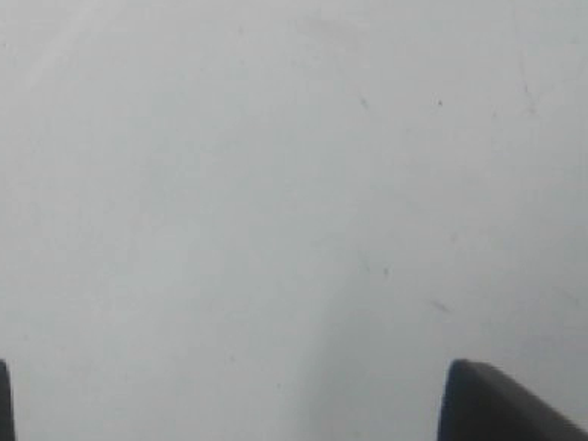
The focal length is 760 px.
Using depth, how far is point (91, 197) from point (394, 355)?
5.1in
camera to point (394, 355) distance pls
10.9in
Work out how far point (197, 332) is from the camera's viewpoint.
11.1in
